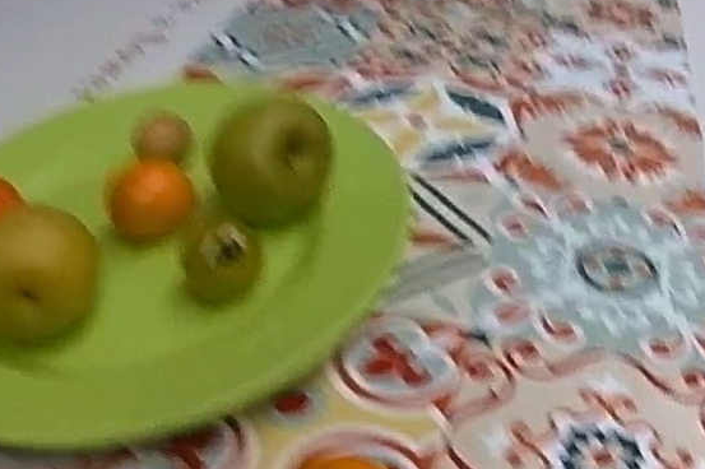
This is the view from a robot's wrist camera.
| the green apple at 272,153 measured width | 0.050 m |
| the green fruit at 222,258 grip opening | 0.029 m |
